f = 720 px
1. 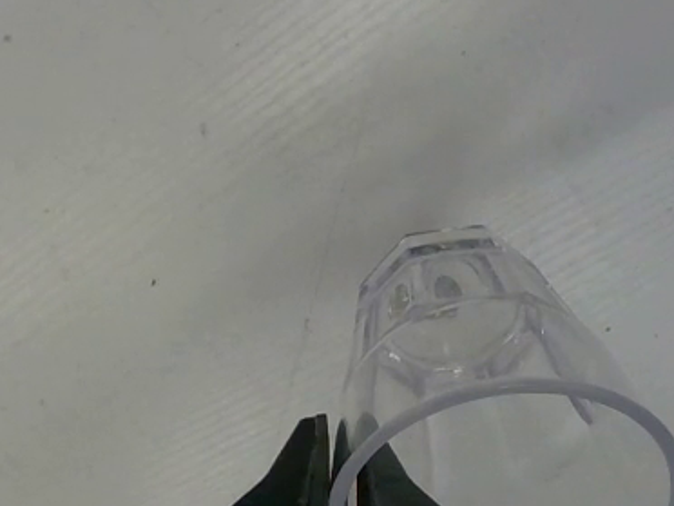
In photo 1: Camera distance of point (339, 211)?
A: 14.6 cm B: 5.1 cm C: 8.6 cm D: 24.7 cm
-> D: 24.7 cm
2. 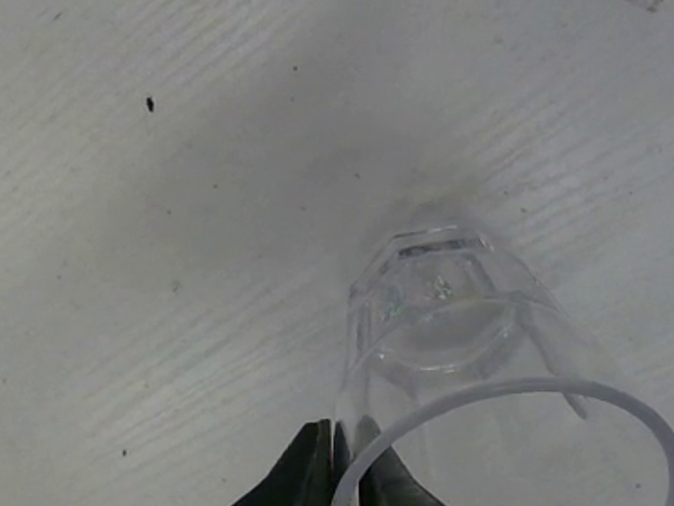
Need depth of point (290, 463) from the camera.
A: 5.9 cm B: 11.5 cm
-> B: 11.5 cm
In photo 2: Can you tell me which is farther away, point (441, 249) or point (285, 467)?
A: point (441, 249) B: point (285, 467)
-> A: point (441, 249)
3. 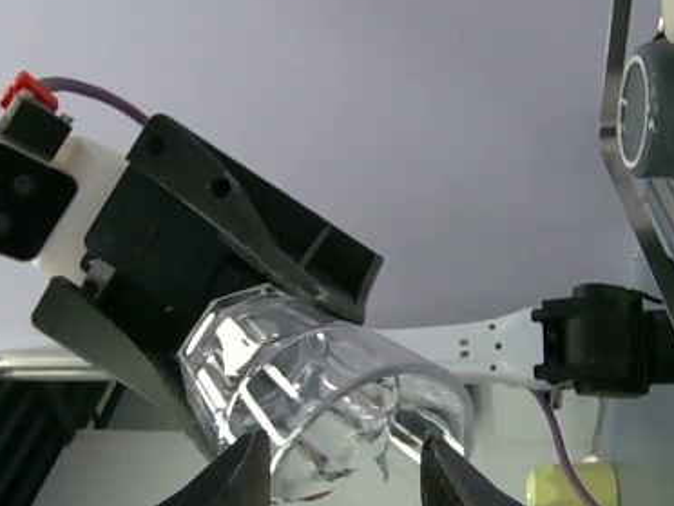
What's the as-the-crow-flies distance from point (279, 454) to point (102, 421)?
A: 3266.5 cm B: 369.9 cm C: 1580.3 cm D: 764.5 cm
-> B: 369.9 cm
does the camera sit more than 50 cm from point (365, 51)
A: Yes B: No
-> A: Yes
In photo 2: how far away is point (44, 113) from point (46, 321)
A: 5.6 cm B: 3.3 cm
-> A: 5.6 cm
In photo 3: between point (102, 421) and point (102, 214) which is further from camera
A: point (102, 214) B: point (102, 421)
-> B: point (102, 421)
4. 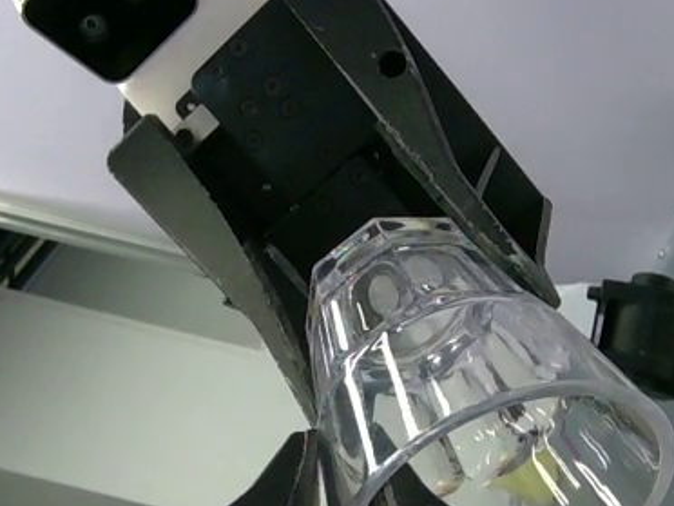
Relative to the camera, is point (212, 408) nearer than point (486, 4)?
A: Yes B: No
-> B: No
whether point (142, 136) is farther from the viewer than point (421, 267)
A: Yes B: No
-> A: Yes
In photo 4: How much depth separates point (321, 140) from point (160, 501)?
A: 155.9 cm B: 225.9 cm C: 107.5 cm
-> B: 225.9 cm
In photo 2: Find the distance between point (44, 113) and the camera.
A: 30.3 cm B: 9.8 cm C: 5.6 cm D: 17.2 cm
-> D: 17.2 cm
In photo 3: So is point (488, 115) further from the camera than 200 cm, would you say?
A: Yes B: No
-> B: No
